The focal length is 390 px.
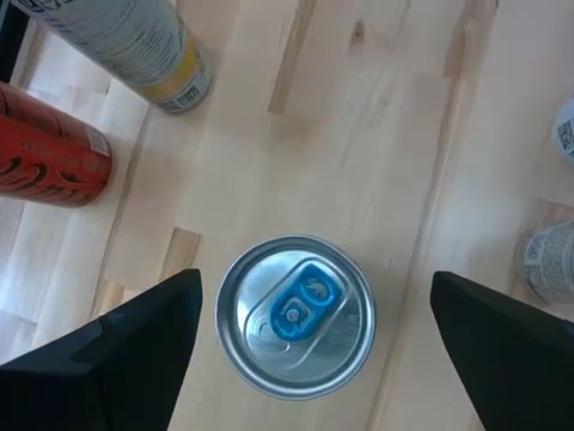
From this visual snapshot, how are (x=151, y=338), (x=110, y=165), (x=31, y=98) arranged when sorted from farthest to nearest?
(x=110, y=165) > (x=31, y=98) > (x=151, y=338)

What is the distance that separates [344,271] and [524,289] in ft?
0.540

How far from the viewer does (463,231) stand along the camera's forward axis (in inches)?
9.50

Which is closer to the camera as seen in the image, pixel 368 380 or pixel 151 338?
pixel 151 338

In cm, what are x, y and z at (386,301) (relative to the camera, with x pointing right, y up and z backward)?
(6.3, -5.4, -24.5)

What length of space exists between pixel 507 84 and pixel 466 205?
0.082m

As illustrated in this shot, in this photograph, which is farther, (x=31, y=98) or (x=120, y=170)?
(x=120, y=170)

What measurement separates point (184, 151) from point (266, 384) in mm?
202

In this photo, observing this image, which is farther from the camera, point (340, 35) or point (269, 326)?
point (340, 35)

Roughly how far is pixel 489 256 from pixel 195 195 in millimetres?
198

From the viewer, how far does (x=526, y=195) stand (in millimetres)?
237

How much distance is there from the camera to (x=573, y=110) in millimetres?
215

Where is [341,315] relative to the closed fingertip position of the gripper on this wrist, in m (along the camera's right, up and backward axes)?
(0.008, -0.011, -0.012)

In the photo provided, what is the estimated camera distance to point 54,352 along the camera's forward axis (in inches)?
2.38

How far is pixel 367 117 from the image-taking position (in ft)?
0.856

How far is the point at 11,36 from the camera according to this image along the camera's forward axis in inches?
12.47

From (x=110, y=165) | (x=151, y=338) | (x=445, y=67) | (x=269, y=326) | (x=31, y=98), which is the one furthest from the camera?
(x=110, y=165)

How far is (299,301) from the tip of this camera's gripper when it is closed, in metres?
0.017

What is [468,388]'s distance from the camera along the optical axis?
0.091m

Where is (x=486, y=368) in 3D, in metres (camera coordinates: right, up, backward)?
(0.043, -0.033, -0.083)

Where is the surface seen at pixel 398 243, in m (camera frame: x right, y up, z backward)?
(0.071, -0.018, -0.248)

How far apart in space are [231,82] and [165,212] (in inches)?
4.19

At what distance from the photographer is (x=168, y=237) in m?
0.278

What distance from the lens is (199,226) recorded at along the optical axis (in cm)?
27.4

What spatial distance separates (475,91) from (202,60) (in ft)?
0.595

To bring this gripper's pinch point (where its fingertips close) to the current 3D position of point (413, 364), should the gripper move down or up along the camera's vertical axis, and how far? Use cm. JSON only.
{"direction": "down", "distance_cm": 7.2}

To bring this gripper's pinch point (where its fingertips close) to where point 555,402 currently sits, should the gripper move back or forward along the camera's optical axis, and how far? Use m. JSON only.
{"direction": "back", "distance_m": 0.044}
